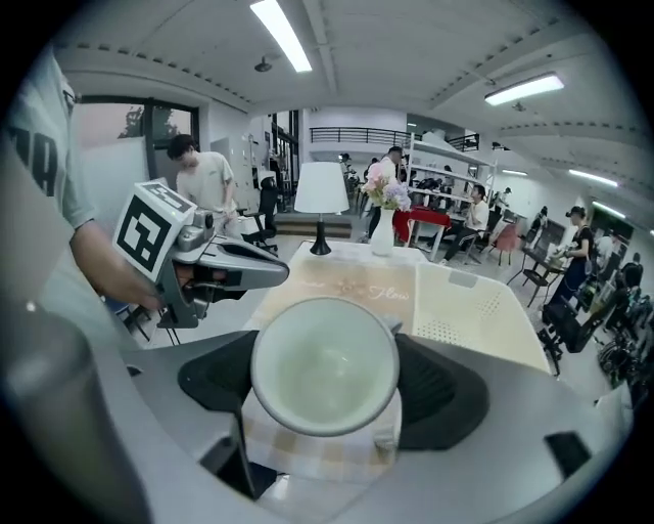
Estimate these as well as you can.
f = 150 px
From this vantage point, how far off is point <306, 368>?
[1] 6.3 inches [2] 3.0 inches
[2] 3.0 inches
How far away does point <285, 218> sit from the point where this was shot?
[1] 340.7 inches [2] 133.9 inches [3] 213.6 inches [4] 543.5 inches
[2] 133.9 inches
Estimate depth: point <312, 313>.
[1] 1.8 inches [2] 3.5 inches [3] 0.9 inches
[2] 3.5 inches
Looking at this photo, what's the depth of point <323, 337>?
[1] 6.3 inches [2] 1.7 inches [3] 11.9 inches [4] 3.3 inches
[4] 3.3 inches
Give the depth of point <353, 249> relative to the camera.
[1] 11.2 inches [2] 17.8 inches [3] 28.3 inches
[3] 28.3 inches
How far into the scene is point <423, 243>, counting from the camera?
[1] 177.8 inches [2] 303.9 inches [3] 519.4 inches [4] 104.1 inches
[4] 104.1 inches
